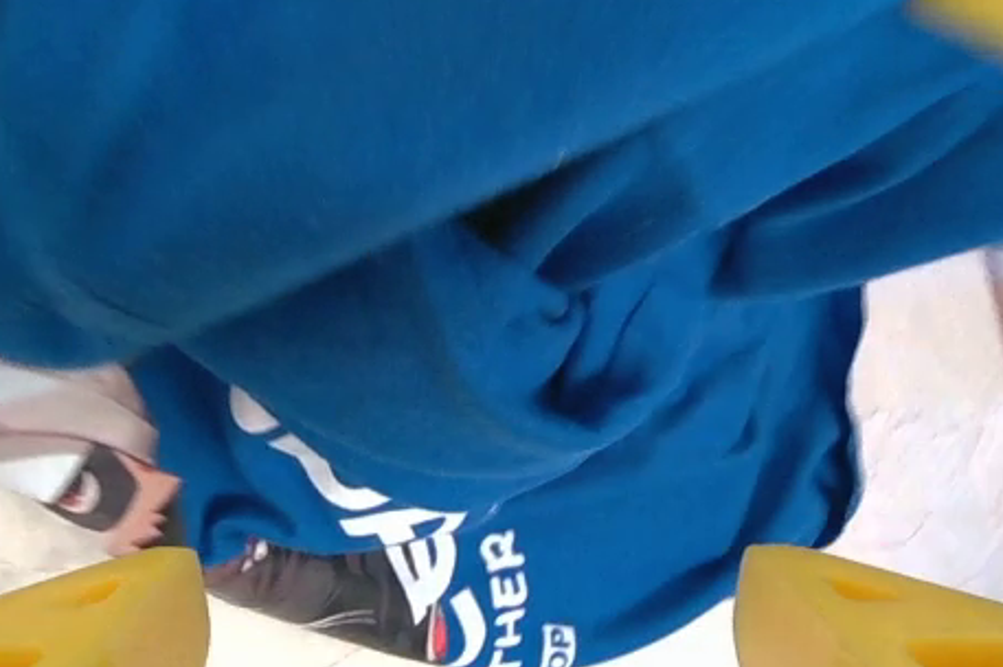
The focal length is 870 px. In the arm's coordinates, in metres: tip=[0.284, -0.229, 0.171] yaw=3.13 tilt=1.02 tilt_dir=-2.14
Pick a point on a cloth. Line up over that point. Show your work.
Cloth: at (444, 95)
Spot straight below the gripper: (59, 590)
Gap right in the picture ≈ -0.009 m, ignoring height (the point only appears right of the landing spot because of the viewpoint)
Gap up in the picture ≈ 0.056 m
Picture right, in the arm's axes = (cos(yaw), sin(yaw)) = (cos(3.13), sin(3.13)) = (-1.000, 0.012)
Picture up, in the arm's axes = (-sin(yaw), cos(yaw)) = (-0.012, -1.000)
Move = gap right · picture right + gap up · picture up = -0.009 · (-1.000, 0.012) + 0.056 · (-0.012, -1.000) = (0.008, -0.056) m
New position = tip + move = (0.284, -0.229) + (0.008, -0.056) = (0.292, -0.285) m
Distance to move = √(0.008² + (-0.056)²) = 0.057 m
Lined up before moving (within 0.02 m)? 0.057 ≥ 0.02, so no
